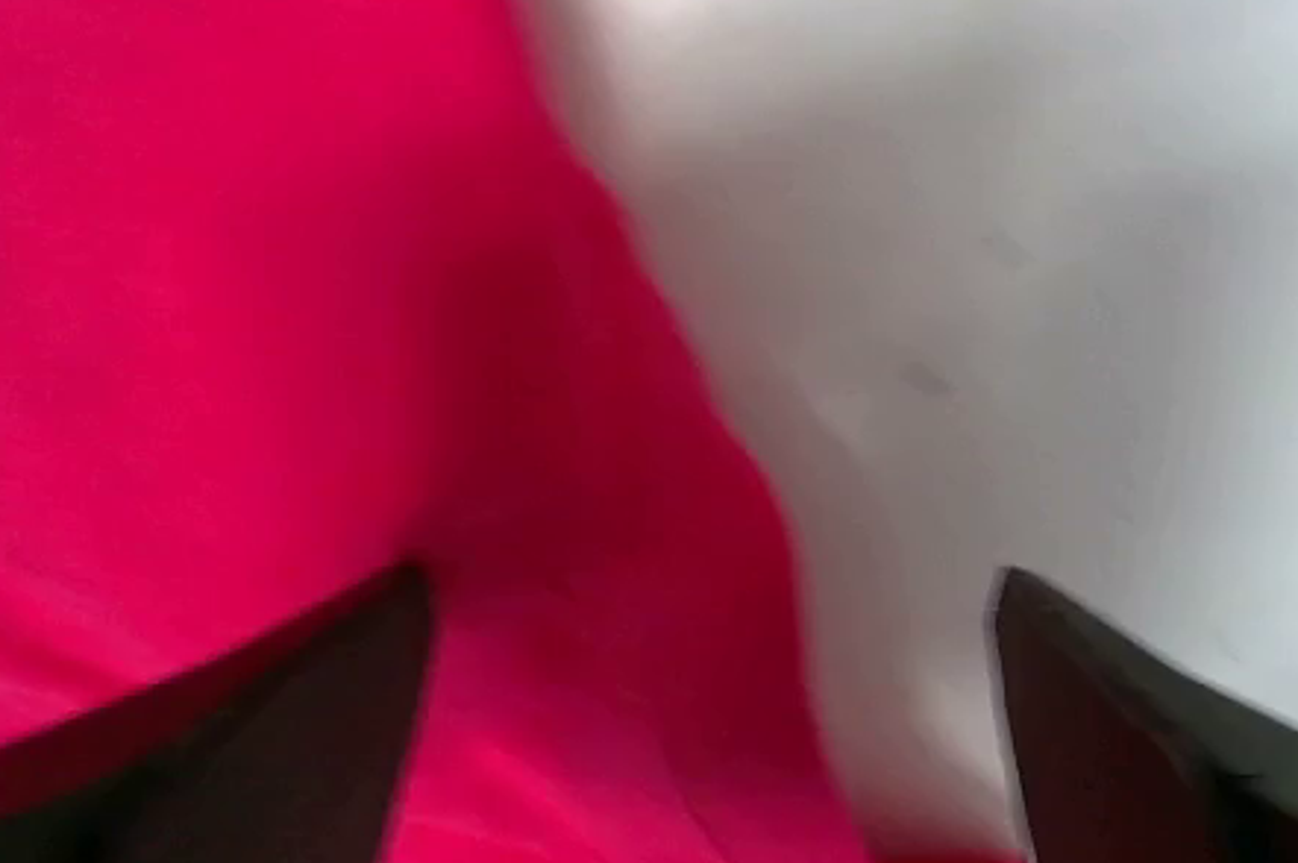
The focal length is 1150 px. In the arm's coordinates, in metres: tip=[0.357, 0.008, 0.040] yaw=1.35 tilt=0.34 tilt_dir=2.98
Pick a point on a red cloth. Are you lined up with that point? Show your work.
Red cloth: at (233, 295)
Going straight down, the gripper lands at: (721, 484)
Error right in the image ≈ -0.066 m
Error up in the image ≈ 0.030 m
Image right, in the arm's axes = (cos(yaw), sin(yaw)) = (cos(1.35), sin(1.35)) = (0.219, 0.976)
Image up, in the arm's axes = (-sin(yaw), cos(yaw)) = (-0.976, 0.219)
Move = error right × image right + error up × image up = -0.066 × (0.219, 0.976) + 0.030 × (-0.976, 0.219) = (-0.044, -0.058) m
Target = tip + move = (0.357, 0.008) + (-0.044, -0.058) = (0.313, -0.050) m
Distance to move = √((-0.044)² + (-0.058)²) = 0.073 m
Lined up (within 0.02 m)? 0.073 ≥ 0.02, so no
